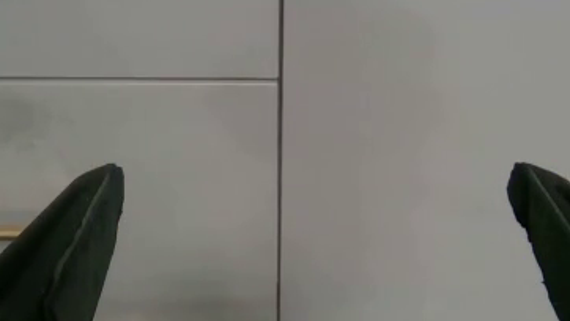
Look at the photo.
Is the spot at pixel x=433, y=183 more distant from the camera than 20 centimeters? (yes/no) yes
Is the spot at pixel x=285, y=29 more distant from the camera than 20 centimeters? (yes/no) yes
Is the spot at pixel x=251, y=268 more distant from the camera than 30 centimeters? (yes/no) yes
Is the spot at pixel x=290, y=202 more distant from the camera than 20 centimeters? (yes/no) yes
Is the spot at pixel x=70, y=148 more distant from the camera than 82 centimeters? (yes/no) no
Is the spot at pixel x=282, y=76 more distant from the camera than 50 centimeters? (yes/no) no
